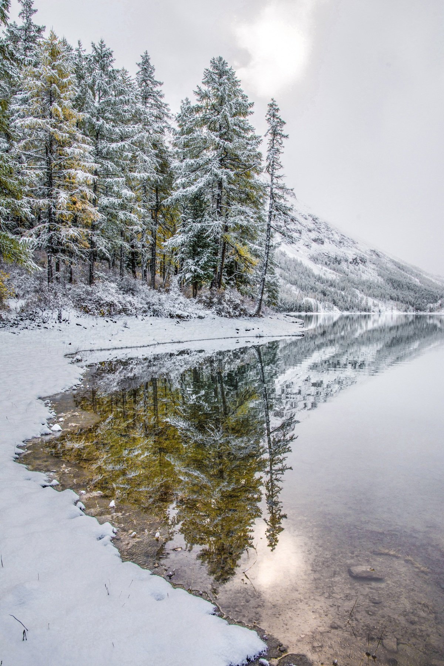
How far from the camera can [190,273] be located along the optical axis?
88.7 ft

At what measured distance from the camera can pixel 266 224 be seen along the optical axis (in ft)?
97.2

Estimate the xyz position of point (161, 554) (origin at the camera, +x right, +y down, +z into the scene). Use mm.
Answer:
(-661, 2419, 3590)

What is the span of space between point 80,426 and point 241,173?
78.7 feet

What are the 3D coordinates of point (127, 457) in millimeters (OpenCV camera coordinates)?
(-1653, 2180, 5770)

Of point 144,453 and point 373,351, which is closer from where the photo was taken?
point 144,453

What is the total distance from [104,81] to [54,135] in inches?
264

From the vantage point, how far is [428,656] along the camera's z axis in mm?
2570

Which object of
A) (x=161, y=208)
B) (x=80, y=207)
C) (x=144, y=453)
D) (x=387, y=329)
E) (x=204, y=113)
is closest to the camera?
(x=144, y=453)

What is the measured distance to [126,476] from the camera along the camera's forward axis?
513cm

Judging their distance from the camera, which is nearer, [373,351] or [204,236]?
[373,351]

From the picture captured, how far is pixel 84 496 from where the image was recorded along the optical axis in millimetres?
4586

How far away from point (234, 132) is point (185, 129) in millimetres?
4102

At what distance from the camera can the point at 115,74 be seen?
22469 mm

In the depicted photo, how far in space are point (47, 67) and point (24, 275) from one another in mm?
12214

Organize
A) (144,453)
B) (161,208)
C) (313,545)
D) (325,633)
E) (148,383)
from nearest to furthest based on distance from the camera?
(325,633) < (313,545) < (144,453) < (148,383) < (161,208)

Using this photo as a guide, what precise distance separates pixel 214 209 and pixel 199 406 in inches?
809

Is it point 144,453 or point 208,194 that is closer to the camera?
point 144,453

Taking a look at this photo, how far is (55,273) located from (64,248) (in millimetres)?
2740

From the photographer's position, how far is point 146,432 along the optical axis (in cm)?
697

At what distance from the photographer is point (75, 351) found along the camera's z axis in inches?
613

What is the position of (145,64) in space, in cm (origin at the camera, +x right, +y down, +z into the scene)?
(-626, -2211, 2706)

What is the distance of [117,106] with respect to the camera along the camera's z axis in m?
23.2
